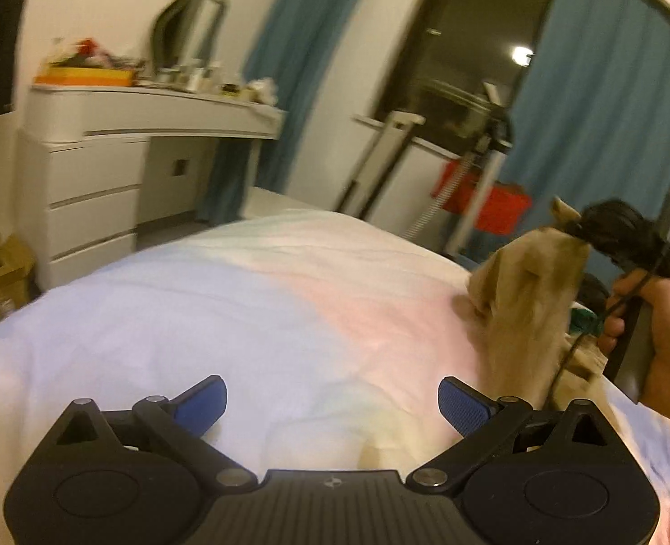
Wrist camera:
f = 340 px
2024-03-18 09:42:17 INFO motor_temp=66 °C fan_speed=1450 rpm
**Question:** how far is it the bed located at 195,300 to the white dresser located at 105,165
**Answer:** distance from the bed located at 195,300 to the white dresser located at 105,165 is roughly 0.81 m

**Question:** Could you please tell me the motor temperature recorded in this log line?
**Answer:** The recorded motor temperature is 66 °C.

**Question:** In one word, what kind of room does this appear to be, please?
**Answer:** Bedroom

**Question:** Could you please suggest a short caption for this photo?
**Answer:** Gripper above a pastel bed

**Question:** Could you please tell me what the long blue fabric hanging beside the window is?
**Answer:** It is a curtain.

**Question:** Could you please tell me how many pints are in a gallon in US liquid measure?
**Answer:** There are 8 US liquid pints in a US gallon.

